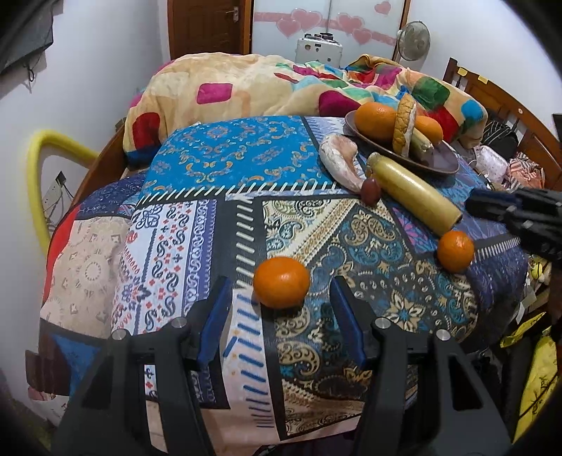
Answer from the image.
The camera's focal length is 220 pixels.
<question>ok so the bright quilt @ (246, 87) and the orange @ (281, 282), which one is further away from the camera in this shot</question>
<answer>The bright quilt is farther.</answer>
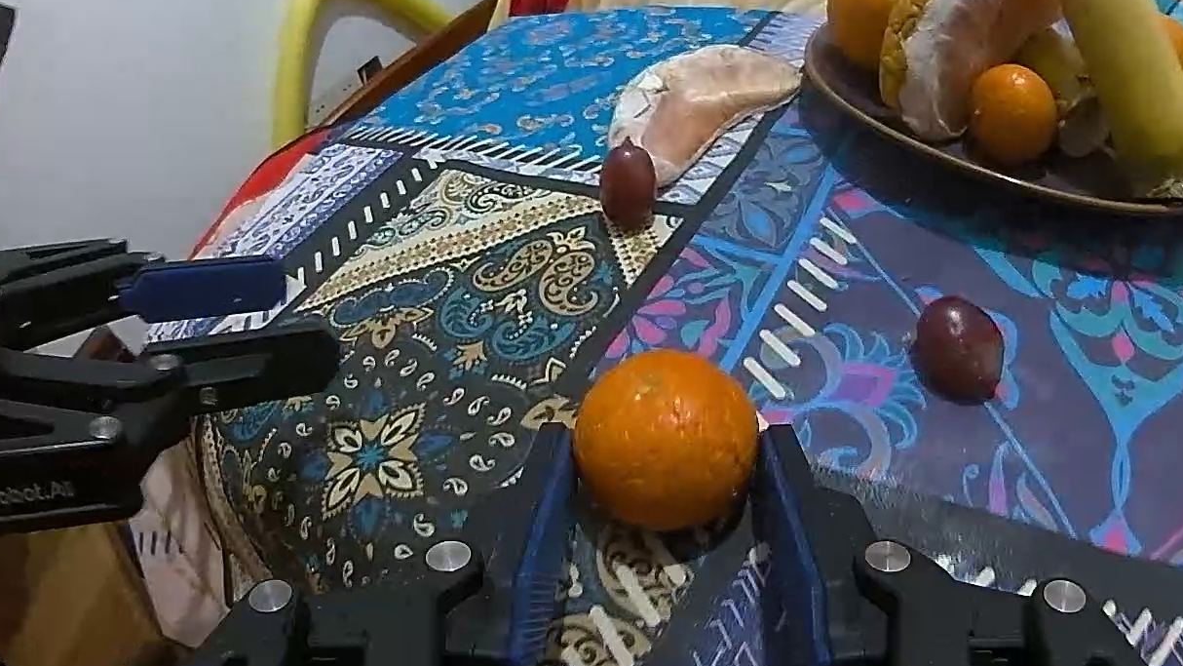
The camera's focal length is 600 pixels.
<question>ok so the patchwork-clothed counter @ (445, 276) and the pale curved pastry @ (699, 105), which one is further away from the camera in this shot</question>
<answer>The pale curved pastry is farther.</answer>
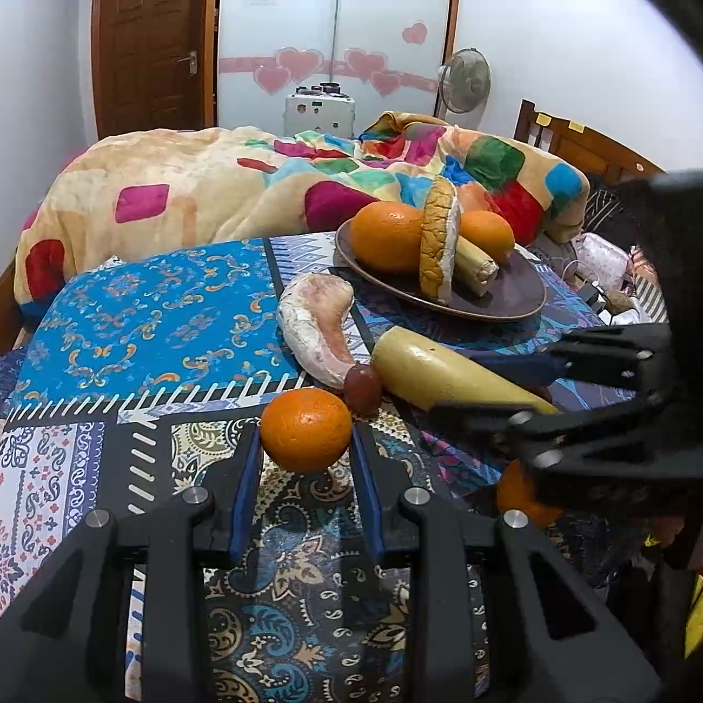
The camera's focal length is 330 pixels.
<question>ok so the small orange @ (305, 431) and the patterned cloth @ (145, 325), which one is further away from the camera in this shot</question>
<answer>The patterned cloth is farther.</answer>
